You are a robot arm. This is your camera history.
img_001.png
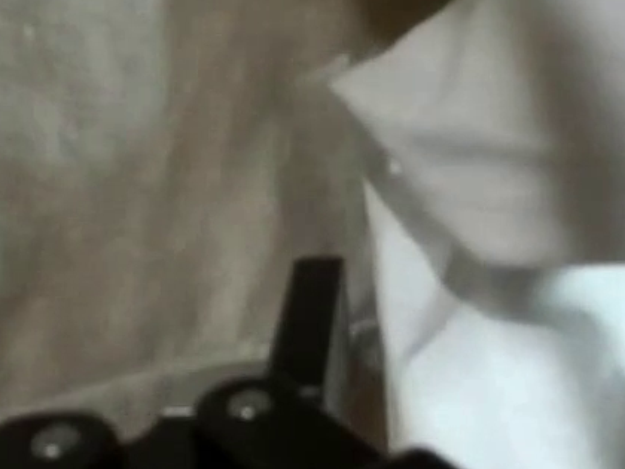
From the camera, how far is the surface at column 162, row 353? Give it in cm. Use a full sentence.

From the viewpoint of this photo, the surface at column 162, row 353 is 16.2 cm away.

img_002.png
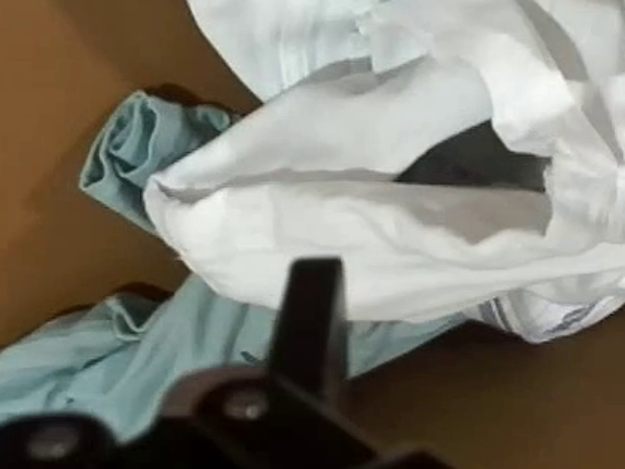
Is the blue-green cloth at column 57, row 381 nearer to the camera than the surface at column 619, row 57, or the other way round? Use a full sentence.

Between the blue-green cloth at column 57, row 381 and the surface at column 619, row 57, the nearer to the camera turns out to be the surface at column 619, row 57.

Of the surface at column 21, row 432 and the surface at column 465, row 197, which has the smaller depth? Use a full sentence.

The surface at column 21, row 432 and the surface at column 465, row 197 differ in depth, and the closer of them is the surface at column 21, row 432.

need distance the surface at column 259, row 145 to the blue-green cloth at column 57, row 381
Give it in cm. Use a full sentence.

The distance of the surface at column 259, row 145 from the blue-green cloth at column 57, row 381 is about 20.0 cm.

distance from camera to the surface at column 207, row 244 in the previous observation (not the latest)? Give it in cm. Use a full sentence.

From where the picture was taken, the surface at column 207, row 244 in the previous observation (not the latest) is about 16.2 cm away.

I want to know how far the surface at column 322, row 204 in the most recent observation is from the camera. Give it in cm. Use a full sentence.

Looking through the camera, the surface at column 322, row 204 in the most recent observation is about 43.3 cm away.

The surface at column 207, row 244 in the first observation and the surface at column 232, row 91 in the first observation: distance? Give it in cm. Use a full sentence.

Going straight from the surface at column 207, row 244 in the first observation to the surface at column 232, row 91 in the first observation covers 2.3 cm.

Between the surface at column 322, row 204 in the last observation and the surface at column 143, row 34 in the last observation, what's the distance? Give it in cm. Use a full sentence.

The surface at column 322, row 204 in the last observation and the surface at column 143, row 34 in the last observation are 15.7 cm apart.

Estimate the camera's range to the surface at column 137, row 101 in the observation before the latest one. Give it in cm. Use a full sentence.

The range from the camera to the surface at column 137, row 101 in the observation before the latest one is 14.8 cm.

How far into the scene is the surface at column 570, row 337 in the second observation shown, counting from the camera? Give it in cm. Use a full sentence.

The distance from the camera to the surface at column 570, row 337 in the second observation shown comes out to 69.6 cm.

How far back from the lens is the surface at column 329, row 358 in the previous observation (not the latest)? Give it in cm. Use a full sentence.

Looking through the camera, the surface at column 329, row 358 in the previous observation (not the latest) is about 13.0 cm away.

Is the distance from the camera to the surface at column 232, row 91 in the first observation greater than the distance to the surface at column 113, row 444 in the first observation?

Yes.

